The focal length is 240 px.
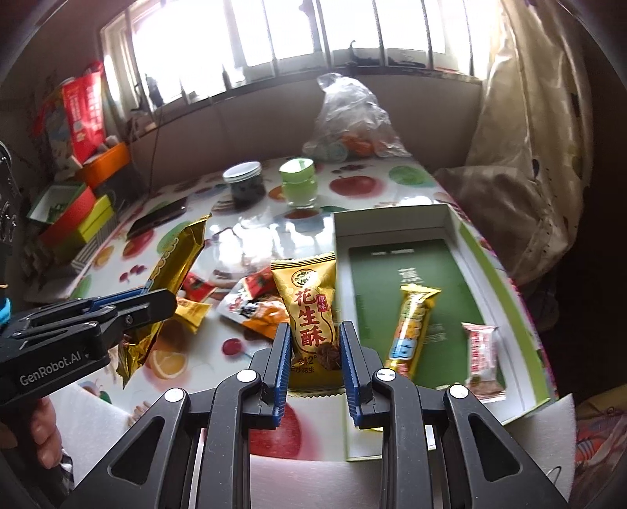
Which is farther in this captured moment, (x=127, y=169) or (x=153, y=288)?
(x=127, y=169)

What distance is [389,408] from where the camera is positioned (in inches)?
2.55

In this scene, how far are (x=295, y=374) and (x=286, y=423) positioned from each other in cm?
8.0

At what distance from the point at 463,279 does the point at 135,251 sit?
0.53 metres

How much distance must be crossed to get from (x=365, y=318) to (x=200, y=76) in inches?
28.99

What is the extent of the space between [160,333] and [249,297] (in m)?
0.12

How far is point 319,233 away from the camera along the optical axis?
0.31 meters

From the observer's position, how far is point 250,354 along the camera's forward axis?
7.88 inches

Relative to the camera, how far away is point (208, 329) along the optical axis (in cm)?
22.6

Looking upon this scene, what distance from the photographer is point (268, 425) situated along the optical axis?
6.5cm

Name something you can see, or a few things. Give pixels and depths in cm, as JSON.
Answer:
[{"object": "small pink packet", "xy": [482, 356], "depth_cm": 13.8}, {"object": "yellow peanut-candy packet", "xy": [310, 313], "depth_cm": 11.8}, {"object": "shallow green-lined cardboard box", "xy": [415, 251], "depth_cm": 25.5}, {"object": "gold bar", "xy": [412, 325], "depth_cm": 16.8}]

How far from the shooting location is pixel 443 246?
0.25 metres

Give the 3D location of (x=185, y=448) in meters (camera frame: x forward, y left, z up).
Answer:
(0.049, 0.038, -0.055)

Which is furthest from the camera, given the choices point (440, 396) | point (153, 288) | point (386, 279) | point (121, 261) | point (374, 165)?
point (374, 165)

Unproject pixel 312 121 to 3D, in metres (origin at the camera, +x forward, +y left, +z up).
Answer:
(0.548, 0.002, 0.377)

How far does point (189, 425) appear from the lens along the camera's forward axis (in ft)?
0.19

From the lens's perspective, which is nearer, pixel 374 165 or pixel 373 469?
pixel 373 469

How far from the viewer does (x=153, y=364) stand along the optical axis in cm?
20.0
